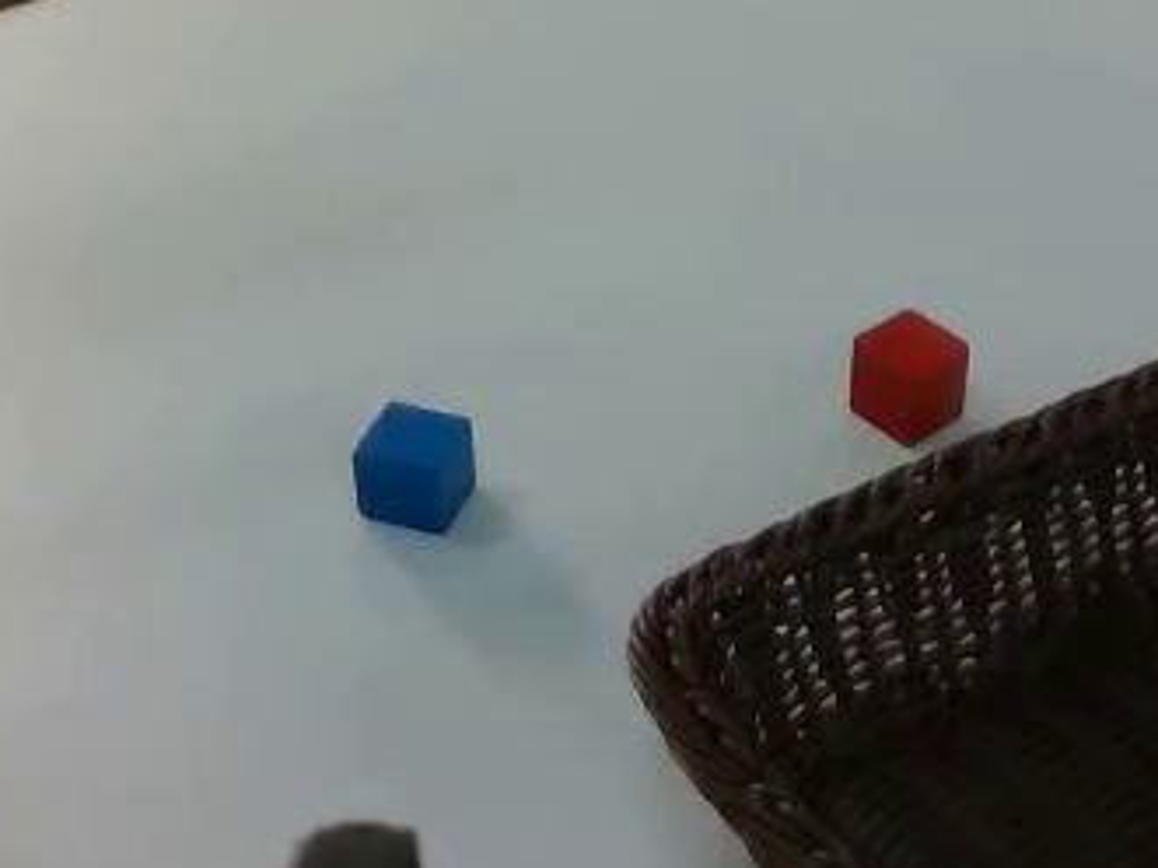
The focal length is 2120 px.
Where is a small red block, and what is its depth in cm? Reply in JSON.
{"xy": [907, 376], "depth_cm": 69.3}
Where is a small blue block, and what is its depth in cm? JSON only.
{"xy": [411, 467], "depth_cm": 66.6}
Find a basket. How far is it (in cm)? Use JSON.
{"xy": [1114, 789], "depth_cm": 57.4}
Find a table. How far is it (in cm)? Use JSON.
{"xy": [26, 225], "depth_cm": 83.2}
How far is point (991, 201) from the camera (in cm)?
82.7
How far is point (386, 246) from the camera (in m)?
0.814
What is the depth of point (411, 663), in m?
0.631
